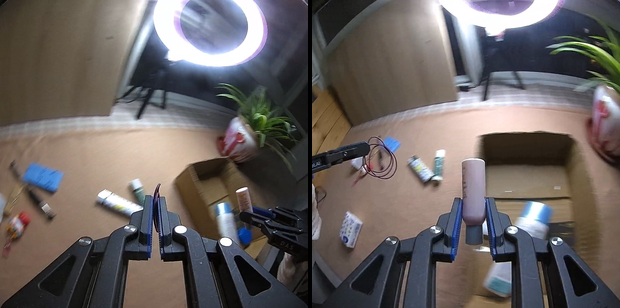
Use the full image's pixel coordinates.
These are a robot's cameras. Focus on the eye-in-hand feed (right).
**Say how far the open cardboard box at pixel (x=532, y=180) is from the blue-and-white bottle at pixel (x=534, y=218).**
Approximately 7.7 centimetres

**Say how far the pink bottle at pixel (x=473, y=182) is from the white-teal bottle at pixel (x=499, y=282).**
Approximately 14.3 centimetres

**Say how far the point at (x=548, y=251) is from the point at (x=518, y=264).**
Approximately 2.2 centimetres

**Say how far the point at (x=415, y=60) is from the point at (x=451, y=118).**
Approximately 22.2 centimetres

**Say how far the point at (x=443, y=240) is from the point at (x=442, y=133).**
Approximately 30.7 centimetres

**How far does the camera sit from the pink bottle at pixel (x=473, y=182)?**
Approximately 11.2 centimetres

